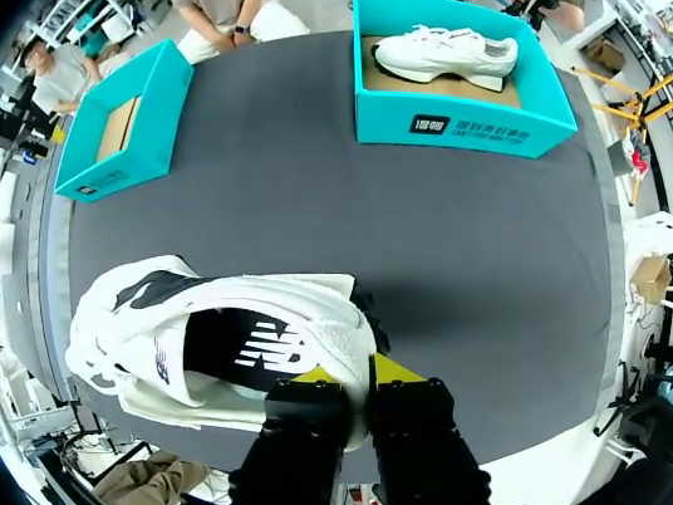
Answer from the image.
- From where the camera is, is the surface at (x=348, y=385) the more distant one compared to the surface at (x=254, y=265)? Return a boolean.
= False
- Quick one: the surface at (x=358, y=33) nearer the lens than the surface at (x=345, y=339)? Return a boolean.
= False
- From this vantage point, how far off is the surface at (x=383, y=308)? In inches, please. Digits only.
= 16.0
- i need the depth for the surface at (x=450, y=82)
In inches, please. Digits only.
= 16.4
- Please estimate how far the surface at (x=383, y=308) lies from the surface at (x=254, y=265). In inches, please. Digits only.
= 8.8
